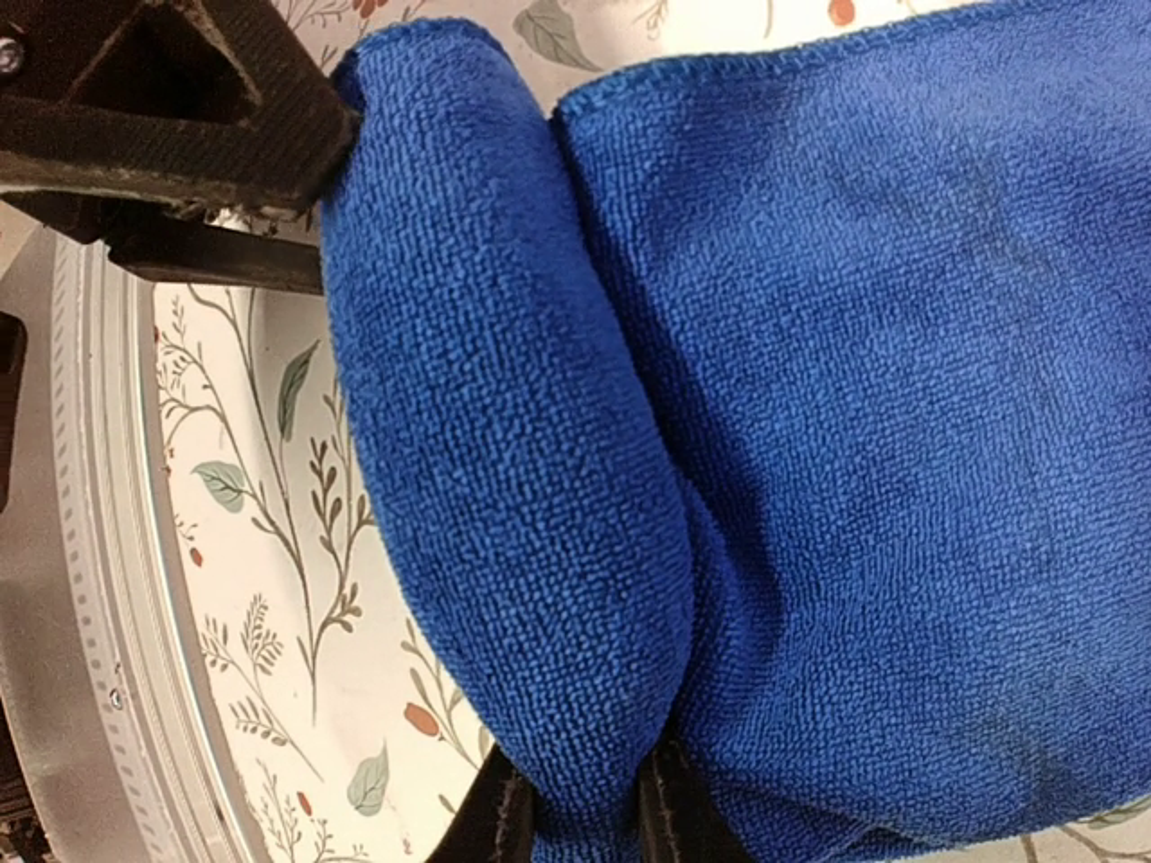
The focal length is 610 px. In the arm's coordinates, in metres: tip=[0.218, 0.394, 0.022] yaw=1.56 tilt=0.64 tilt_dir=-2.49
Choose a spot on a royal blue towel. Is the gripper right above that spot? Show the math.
Royal blue towel: pixel (745, 364)
Where the gripper would land: (586, 740)
Offset right in the picture ≈ 0.025 m
Offset up in the picture ≈ 0.061 m
Picture right, in the arm's axes = (cos(yaw), sin(yaw)) = (cos(1.56), sin(1.56)) = (0.011, 1.000)
Picture up, in the arm's axes = (-sin(yaw), cos(yaw)) = (-1.000, 0.011)
Move = offset right × picture right + offset up × picture up = 0.025 × (0.011, 1.000) + 0.061 × (-1.000, 0.011) = (-0.061, 0.026) m
New position = tip + move = (0.218, 0.394) + (-0.061, 0.026) = (0.157, 0.420) m
Distance to move = √((-0.061)² + 0.026²) = 0.066 m
Lined up (within 0.02 m)? 0.066 ≥ 0.02, so no
